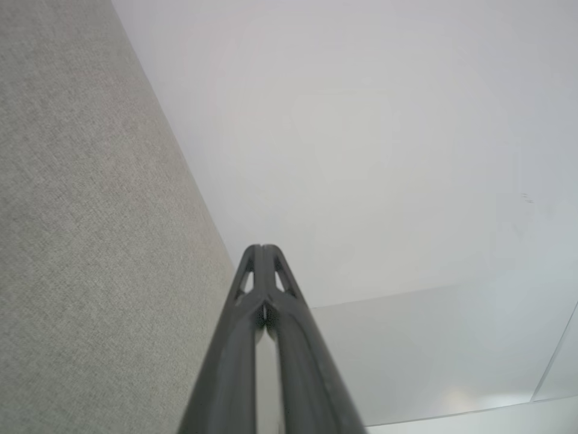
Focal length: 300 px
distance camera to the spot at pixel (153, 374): 22 centimeters.
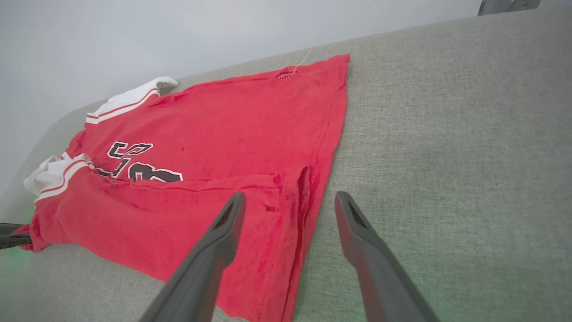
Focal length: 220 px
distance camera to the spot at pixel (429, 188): 14 centimeters.
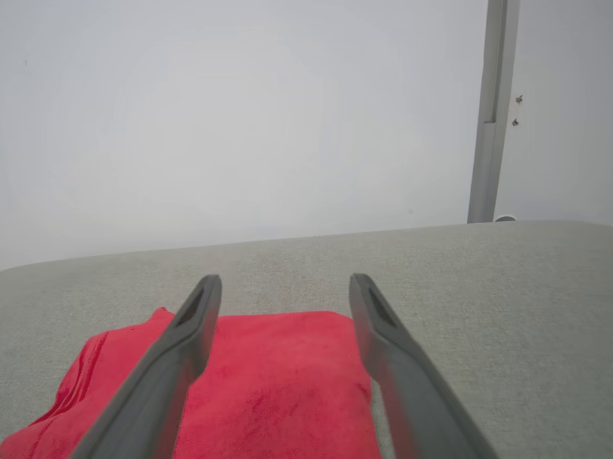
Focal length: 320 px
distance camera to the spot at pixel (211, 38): 47 centimeters.
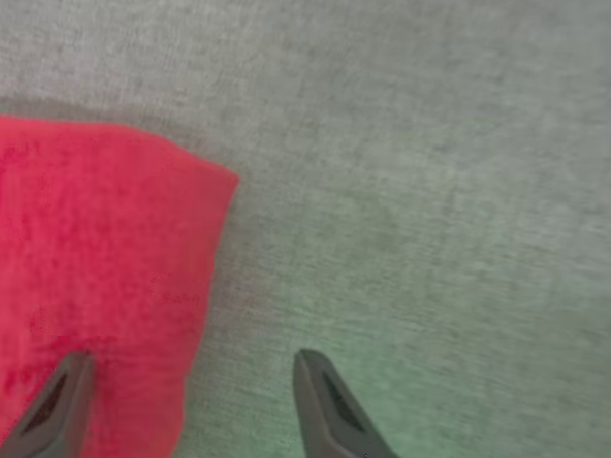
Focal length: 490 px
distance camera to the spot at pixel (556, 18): 15 centimeters.
